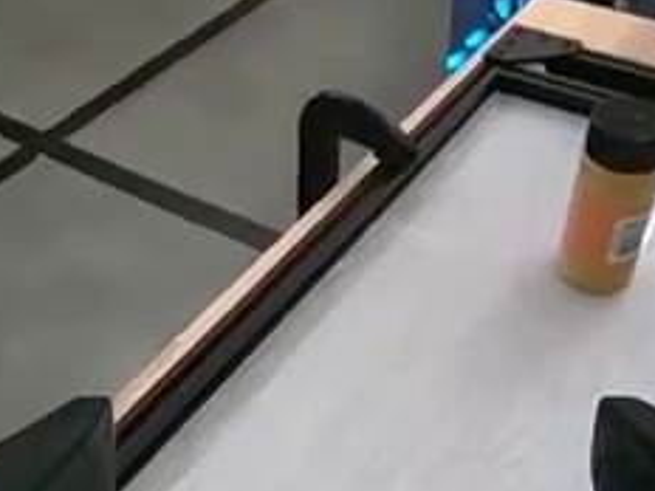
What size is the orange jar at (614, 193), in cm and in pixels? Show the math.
Physical span ≈ 11.7 cm
Edges: (590, 293), (637, 104)
Span in pixels = √((637 - 590)² + (293 - 104)²) = 195 px
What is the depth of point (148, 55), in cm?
262.9
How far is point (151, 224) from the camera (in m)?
2.04
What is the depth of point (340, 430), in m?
0.49
